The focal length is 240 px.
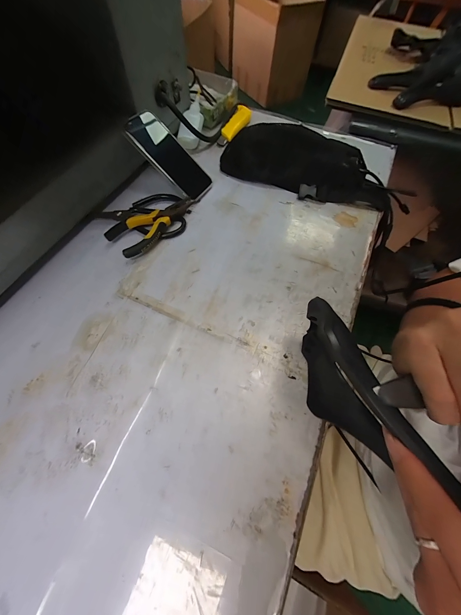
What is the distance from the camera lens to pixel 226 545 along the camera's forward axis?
0.24 meters

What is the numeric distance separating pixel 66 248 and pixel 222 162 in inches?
13.62

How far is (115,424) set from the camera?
28.3cm

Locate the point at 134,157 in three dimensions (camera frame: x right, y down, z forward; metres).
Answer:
(-0.170, -0.267, 0.422)

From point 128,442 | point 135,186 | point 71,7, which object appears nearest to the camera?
point 128,442

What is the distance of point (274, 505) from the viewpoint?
9.92 inches

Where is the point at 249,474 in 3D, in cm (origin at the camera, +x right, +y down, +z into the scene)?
(2.1, 18.2, 26.5)

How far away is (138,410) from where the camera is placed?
0.29 metres

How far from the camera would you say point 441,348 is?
16.0 centimetres

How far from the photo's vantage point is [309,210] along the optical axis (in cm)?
45.5

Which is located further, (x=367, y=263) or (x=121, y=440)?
(x=367, y=263)

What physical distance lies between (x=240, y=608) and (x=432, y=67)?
109.9 cm

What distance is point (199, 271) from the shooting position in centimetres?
38.3

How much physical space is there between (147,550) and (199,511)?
57mm

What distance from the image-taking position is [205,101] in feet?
1.88

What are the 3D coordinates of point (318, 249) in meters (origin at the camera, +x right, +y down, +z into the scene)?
(0.150, -0.101, 0.410)

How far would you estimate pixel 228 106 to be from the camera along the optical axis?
23.58 inches

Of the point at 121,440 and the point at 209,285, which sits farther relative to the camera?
the point at 209,285

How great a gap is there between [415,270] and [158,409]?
130.4cm

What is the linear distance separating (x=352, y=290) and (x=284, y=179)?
263mm

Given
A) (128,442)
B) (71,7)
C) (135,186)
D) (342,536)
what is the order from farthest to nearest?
1. (135,186)
2. (342,536)
3. (71,7)
4. (128,442)

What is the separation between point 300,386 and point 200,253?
25.3 cm

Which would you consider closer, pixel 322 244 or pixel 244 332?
pixel 244 332
